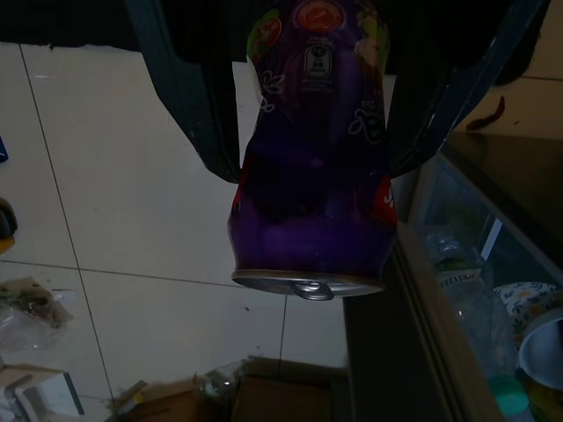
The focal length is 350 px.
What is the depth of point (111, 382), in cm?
97.6
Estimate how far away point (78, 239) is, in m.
0.78
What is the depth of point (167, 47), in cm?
6.3
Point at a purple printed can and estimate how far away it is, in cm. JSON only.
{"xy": [313, 217], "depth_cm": 8.4}
